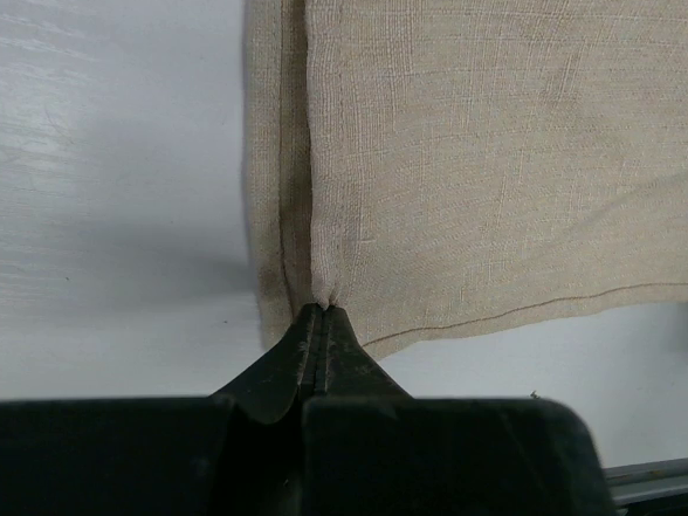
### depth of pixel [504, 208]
17.0 centimetres.

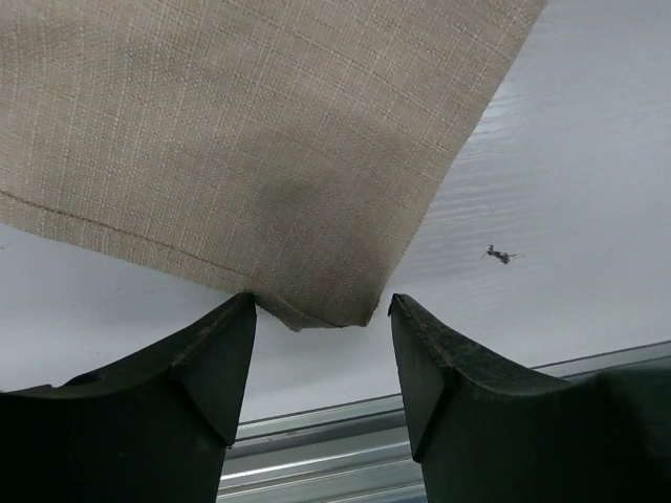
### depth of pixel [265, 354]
17.3 centimetres.

